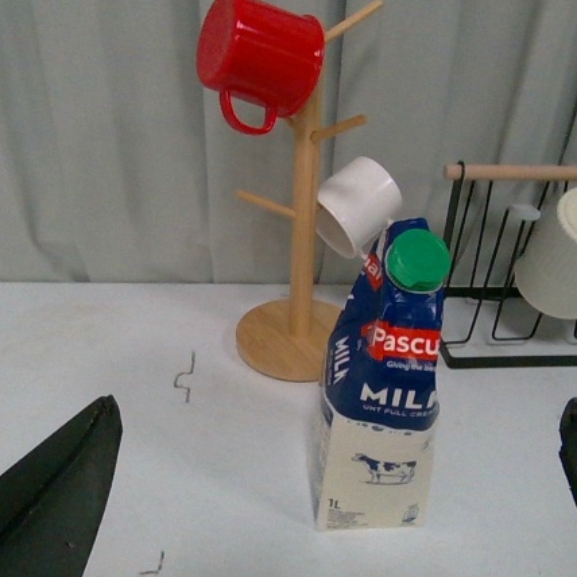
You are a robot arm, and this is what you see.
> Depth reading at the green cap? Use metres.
around 0.266 meters
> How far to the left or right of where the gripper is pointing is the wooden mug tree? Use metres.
left: 0.006 meters
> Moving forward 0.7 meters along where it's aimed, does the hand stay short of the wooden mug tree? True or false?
false
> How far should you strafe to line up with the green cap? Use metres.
right: 0.059 meters
